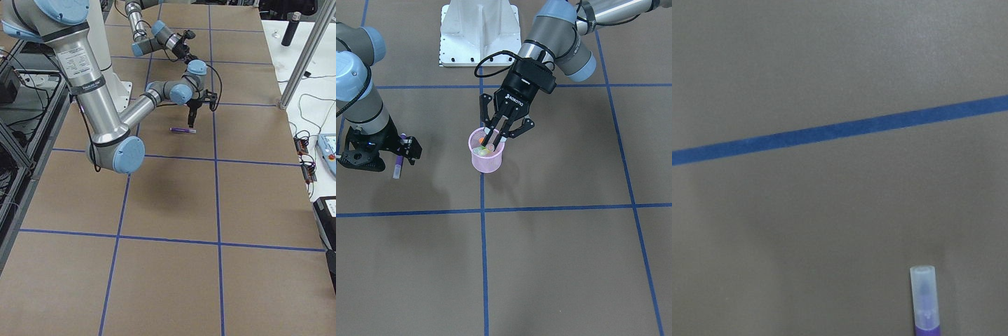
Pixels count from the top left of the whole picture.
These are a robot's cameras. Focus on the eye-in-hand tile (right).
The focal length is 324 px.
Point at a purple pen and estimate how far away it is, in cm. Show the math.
Pixel: (923, 298)
Edge pixels: (913, 301), (937, 300)
Apparent size = sqrt((937 - 913)^2 + (301 - 300)^2) = 24 px
True size: about 1.5 cm
Depth = focal length * true size / apparent size = 324 * 1.5 / 24 = 20.2 cm
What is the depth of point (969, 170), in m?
0.212
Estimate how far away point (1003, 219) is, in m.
0.210
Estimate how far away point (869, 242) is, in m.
0.213
